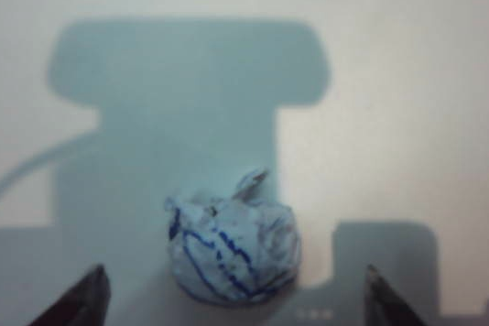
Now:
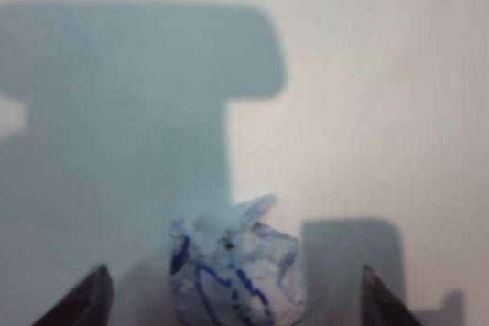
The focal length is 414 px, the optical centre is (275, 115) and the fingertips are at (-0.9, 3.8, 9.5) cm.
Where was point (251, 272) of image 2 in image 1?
[233, 233]
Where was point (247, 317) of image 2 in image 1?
[232, 274]
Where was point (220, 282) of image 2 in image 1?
[205, 244]
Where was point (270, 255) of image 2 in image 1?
[256, 220]
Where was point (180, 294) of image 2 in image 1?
[175, 259]
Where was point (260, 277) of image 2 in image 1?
[241, 237]
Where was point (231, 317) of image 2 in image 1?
[218, 275]
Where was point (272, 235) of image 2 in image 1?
[263, 205]
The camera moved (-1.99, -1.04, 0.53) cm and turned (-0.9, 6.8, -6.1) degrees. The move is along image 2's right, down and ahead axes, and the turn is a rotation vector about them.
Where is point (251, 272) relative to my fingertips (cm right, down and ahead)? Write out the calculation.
Same point in image 1: (233, 233)
Lens distortion: small
Corrected for the turn = (233, 233) rotated by (0.9, -6.8, 6.1) degrees = (171, 221)
Shift in x = 171 - 251 = -80 px
Pixels from centre = 171 - 275 = -104 px
Depth = (focal length * move right - pixels from centre * move ahead) / shift = (414 * (-1.99) - (-104) * 0.53) / (-80) = (-823.86 - (-55.12)) / (-80) = -768.74 / (-80) = 9.6 cm
Right of the camera = (x - centre x) * depth / focal length = (251 - 275) * 9.6 / 414 = -0.6 cm
Down from the camera = (y - centre y) * depth / focal length = (272 - 115) * 9.6 / 414 = 3.6 cm
Offset = (right, down, depth) - fingertips = (-0.6, 3.6, 9.6) - (-0.9, 3.8, 9.5) = (0.3, -0.2, 0.1) cm
Between the fingers? yes
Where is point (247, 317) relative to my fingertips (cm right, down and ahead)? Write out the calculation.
Same point in image 1: (232, 274)
Lens distortion: small
Corrected for the turn = (232, 274) rotated by (0.9, -6.8, 6.1) degrees = (165, 262)
Shift in x = 165 - 247 = -82 px
Pixels from centre = 165 - 275 = -110 px
Depth = (focal length * move right - pixels from centre * move ahead) / shift = (414 * (-1.99) - (-110) * 0.53) / (-82) = (-823.86 - (-58.3)) / (-82) = -765.56 / (-82) = 9.3 cm
Right of the camera = (x - centre x) * depth / focal length = (247 - 275) * 9.3 / 414 = -0.6 cm
Down from the camera = (y - centre y) * depth / focal length = (317 - 115) * 9.3 / 414 = 4.5 cm
Offset = (right, down, depth) - fingertips = (-0.6, 4.5, 9.3) - (-0.9, 3.8, 9.5) = (0.3, 0.7, -0.2) cm
Between the fingers? yes
